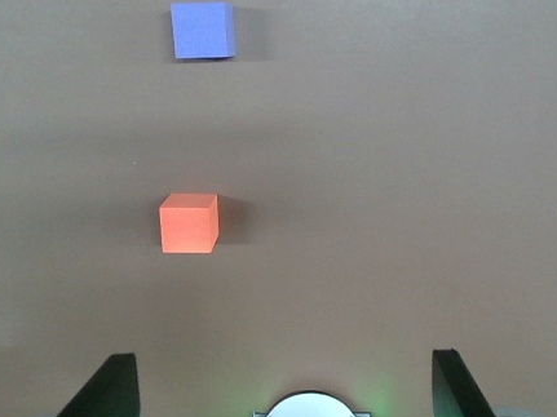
Report the depth value at the purple block at (203, 31). Give it in centimetres. Return JSON.
Answer: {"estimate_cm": 55.7}
Estimate the camera's range to the orange block at (188, 222). Give it in centimetres. Return JSON.
Answer: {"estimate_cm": 63.7}
Tell me how much more distant the surface at (375, 389) is than the surface at (449, 359). Give it in centimetres. Return JSON.
Answer: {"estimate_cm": 62.5}
How far away from the viewer does the surface at (164, 338) sit in centimetres? Return JSON.
Answer: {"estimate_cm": 76.0}
Give the depth of the surface at (477, 398) relative to the camera. Give it in centimetres. Return JSON.
Answer: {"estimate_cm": 11.7}
Next, the distance between the purple block at (203, 31) and the orange block at (188, 222). Give it in centimetres. Return JSON.
Answer: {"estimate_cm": 23.2}
Not the pixel distance, the real one: how far is the surface at (314, 4) from the surface at (164, 338) in centimetres? Return JSON.
Answer: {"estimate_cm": 51.4}
What depth would a depth sensor at the camera report for the surface at (379, 408) in centimetres? Return JSON.
Answer: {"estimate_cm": 77.3}
